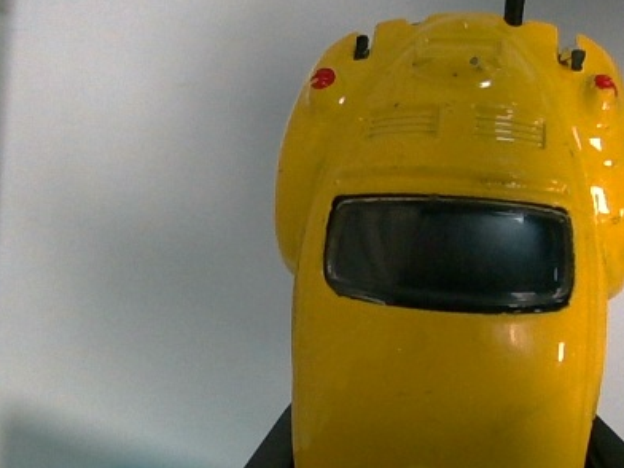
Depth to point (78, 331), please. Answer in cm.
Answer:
It's roughly 32.7 centimeters from the lens.
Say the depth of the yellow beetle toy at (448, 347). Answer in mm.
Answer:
About 66 millimeters.
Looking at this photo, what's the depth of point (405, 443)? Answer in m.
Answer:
Roughly 0.069 meters.
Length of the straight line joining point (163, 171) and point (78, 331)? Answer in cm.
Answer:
Roughly 9.5 centimeters in a straight line.
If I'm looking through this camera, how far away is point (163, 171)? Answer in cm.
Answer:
30.3 centimeters or so.
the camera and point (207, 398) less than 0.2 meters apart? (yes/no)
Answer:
No.
